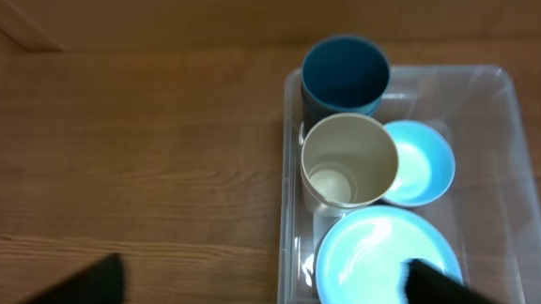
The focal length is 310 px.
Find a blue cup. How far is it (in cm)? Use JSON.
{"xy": [345, 65], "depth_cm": 35.2}
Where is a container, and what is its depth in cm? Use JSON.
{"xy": [459, 98], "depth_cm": 42.9}
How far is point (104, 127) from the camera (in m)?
0.563
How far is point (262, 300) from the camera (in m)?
0.442
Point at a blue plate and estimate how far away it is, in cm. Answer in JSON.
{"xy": [426, 157], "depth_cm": 44.9}
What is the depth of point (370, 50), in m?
0.327
